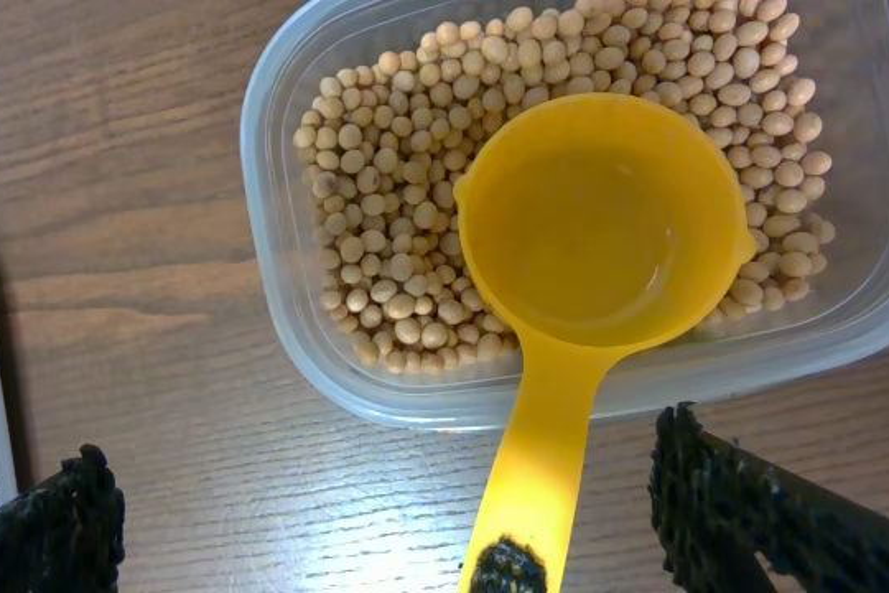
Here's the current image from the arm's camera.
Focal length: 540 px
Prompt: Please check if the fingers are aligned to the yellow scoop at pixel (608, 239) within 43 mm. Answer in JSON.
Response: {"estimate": false}

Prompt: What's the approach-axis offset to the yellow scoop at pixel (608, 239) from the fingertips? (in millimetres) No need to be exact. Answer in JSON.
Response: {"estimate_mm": 68}

